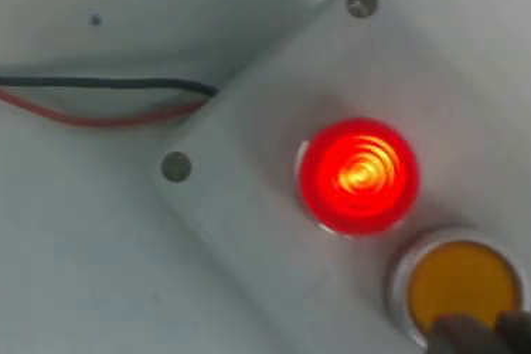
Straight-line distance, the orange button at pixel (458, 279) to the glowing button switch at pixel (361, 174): 3.3cm.
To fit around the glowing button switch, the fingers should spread 2.7cm.
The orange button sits 19.7cm from the camera.
